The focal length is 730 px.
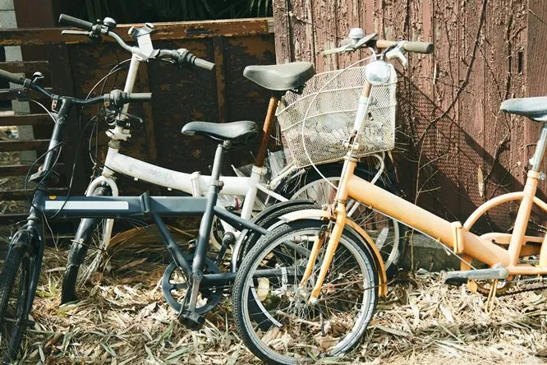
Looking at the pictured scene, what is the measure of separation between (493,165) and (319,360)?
5.74 feet

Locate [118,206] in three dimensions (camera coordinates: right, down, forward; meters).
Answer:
(-0.83, 0.13, 3.90)

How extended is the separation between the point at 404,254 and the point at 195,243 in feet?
4.76

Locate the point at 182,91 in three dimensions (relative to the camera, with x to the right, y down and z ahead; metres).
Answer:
(-0.65, -0.65, 5.20)

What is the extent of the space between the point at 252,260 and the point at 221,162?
0.56 meters

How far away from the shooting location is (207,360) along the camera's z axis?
4095 millimetres

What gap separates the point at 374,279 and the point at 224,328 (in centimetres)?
98

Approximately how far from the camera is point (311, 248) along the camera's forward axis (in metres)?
4.17

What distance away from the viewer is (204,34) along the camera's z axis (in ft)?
16.6

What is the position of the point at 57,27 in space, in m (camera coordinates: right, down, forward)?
(-1.59, -1.14, 5.39)

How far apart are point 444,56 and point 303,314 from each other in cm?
187

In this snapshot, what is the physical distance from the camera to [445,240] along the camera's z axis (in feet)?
13.2

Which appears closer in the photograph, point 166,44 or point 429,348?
point 429,348

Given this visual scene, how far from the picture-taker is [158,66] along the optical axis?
5.15 metres

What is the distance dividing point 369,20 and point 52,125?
8.59 feet

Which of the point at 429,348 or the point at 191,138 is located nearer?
the point at 429,348

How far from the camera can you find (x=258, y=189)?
4.49 meters

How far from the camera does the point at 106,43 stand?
5112 millimetres

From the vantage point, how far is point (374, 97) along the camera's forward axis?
13.2 feet

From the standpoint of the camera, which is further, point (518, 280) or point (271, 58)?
point (271, 58)

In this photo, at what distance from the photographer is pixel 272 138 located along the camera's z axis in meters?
5.05
